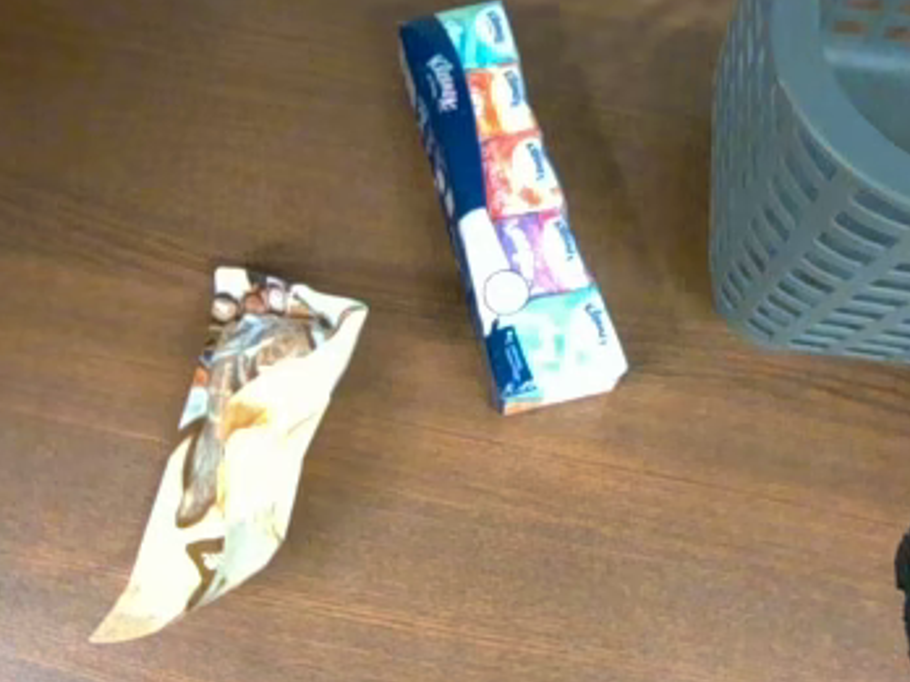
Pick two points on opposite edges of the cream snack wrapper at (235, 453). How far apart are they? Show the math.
Actual size ~ 18.2 cm
Opposite edges: (181, 613), (293, 284)
Apparent size = sqrt((293 - 181)**2 + (613 - 284)**2) = 348 px
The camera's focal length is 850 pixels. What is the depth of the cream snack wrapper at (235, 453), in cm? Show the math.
Depth = focal length * actual size / apparent size = 850 * 18.2 / 348 = 44.5 cm
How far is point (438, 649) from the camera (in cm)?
46.3
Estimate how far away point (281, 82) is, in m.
0.614
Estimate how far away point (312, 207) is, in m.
0.573
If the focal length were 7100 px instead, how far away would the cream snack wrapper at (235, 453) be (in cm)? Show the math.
Depth = focal length * actual size / apparent size = 7100 * 18.2 / 348 = 371.3 cm
